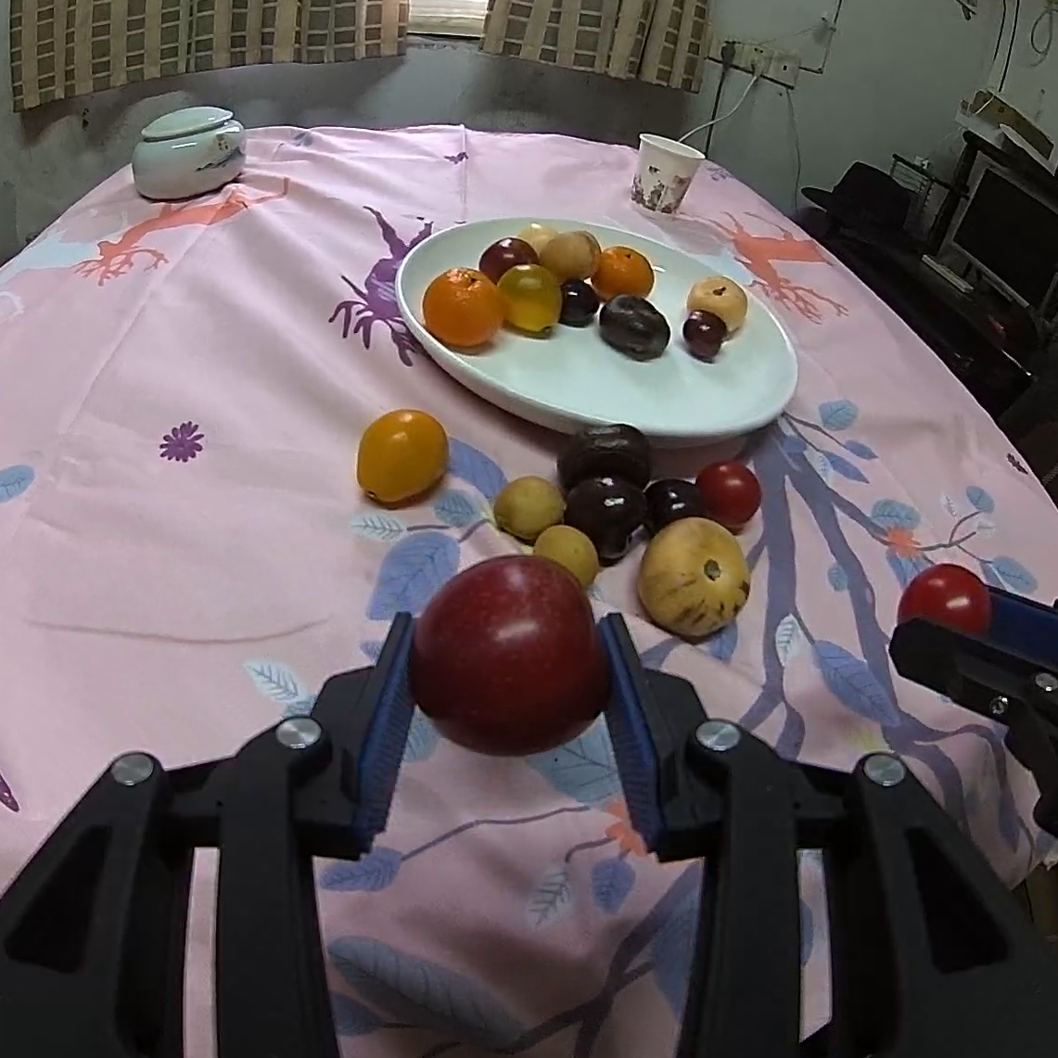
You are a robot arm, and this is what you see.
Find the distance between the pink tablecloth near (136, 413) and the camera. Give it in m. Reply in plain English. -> Relative to the camera, the pink tablecloth near (136, 413) sits at a depth of 0.264m.
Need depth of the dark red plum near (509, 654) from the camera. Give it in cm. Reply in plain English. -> Relative to the camera, the dark red plum near (509, 654) sits at a depth of 9.6cm.
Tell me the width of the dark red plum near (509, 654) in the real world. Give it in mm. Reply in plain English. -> A gripper closing on the dark red plum near (509, 654) needs an opening of about 36mm.
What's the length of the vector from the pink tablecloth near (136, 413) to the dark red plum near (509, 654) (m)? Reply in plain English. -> As the crow flies, the pink tablecloth near (136, 413) to the dark red plum near (509, 654) is 0.272m.
